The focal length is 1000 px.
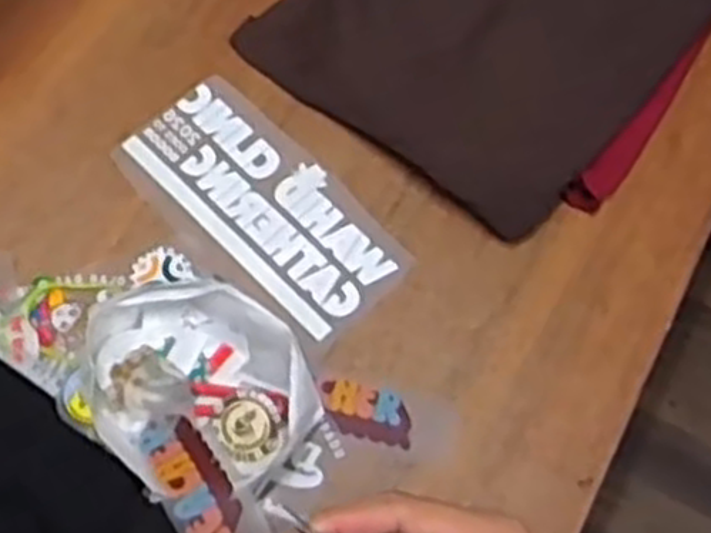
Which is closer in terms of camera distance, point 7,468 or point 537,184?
point 7,468

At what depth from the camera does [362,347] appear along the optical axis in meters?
0.882

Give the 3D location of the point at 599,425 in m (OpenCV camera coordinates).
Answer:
(0.209, 0.137, 0.860)

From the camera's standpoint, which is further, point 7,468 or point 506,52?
point 506,52

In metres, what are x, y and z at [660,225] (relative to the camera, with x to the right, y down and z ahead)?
(0.286, -0.038, 0.939)

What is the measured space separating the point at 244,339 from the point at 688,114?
19.00 inches

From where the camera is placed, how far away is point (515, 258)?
0.912 m

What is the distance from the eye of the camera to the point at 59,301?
89.1 cm

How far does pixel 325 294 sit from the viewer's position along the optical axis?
90.0 cm

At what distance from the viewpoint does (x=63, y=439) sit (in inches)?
32.46

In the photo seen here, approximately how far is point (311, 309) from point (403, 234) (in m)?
0.111

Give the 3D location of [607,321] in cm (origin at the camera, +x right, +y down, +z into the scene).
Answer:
(22.3, 4.9, 88.6)

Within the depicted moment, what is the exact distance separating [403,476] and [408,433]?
0.037m

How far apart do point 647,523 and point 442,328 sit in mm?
887

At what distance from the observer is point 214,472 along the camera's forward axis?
0.802 m

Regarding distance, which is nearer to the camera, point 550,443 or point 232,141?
point 550,443

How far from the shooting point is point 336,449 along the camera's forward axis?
846 millimetres

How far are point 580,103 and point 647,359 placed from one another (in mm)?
255

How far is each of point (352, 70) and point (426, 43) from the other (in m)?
0.076

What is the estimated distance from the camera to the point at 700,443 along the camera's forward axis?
5.591 feet

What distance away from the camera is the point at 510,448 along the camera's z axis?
33.57 inches
